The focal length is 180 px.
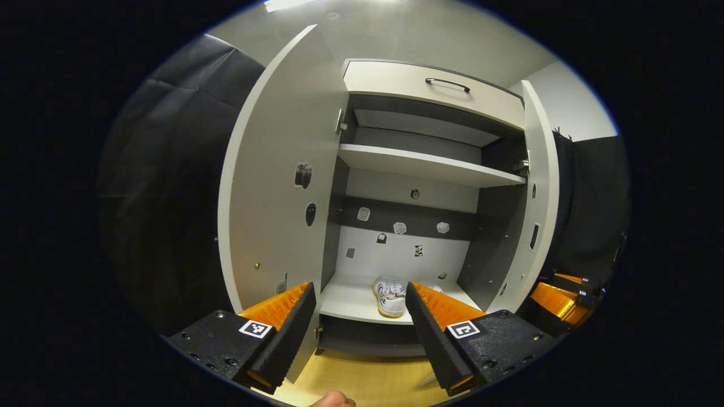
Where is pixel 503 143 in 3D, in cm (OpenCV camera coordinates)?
(44.4, -22.4, 40.6)

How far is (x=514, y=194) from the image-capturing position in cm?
36.3

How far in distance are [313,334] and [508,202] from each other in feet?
2.145

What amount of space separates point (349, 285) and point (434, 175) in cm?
47.9

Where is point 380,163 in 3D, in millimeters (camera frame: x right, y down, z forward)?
(50, -130, 472)

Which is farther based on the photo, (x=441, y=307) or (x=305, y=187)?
(x=305, y=187)

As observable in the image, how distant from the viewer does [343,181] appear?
1.872 feet

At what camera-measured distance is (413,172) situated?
534 mm

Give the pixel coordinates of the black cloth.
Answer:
(164,186)

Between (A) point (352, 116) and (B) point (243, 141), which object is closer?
(B) point (243, 141)

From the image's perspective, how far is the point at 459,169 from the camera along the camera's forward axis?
37.4 centimetres

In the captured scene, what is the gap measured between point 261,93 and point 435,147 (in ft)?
1.975

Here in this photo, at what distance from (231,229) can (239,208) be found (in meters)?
0.019

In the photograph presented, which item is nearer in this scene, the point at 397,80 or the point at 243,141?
the point at 243,141

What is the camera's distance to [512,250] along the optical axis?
1.084ft

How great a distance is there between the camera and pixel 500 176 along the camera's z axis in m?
0.338

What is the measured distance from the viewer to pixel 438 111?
1.205 feet

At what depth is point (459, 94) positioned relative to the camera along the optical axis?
313 mm

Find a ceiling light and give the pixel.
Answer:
(285, 4)

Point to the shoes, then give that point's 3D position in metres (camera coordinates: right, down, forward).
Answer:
[390,295], at (0.082, 0.289, 0.455)
